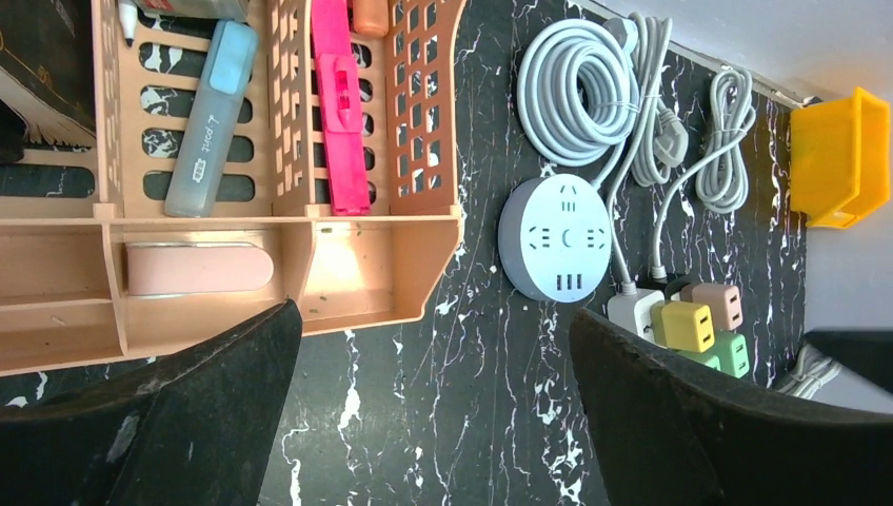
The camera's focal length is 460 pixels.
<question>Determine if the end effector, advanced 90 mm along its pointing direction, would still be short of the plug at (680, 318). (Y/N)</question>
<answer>Y</answer>
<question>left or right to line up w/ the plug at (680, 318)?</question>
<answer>right</answer>
